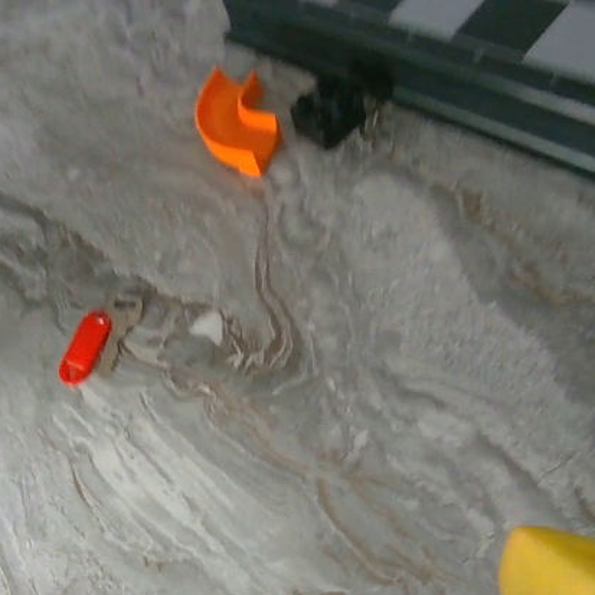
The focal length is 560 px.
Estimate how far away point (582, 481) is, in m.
0.23
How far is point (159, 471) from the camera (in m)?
0.29
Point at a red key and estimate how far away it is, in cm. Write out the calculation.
Pixel: (91, 337)
Edge pixels: (69, 383), (103, 311)
Size in pixels = √((103 - 69)² + (383 - 311)²) = 80 px
Physical size ≈ 4.7 cm
Distance = focal length · physical size / size in pixels = 560 · 4.7 / 80 = 32.9 cm
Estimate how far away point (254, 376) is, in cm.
29.4
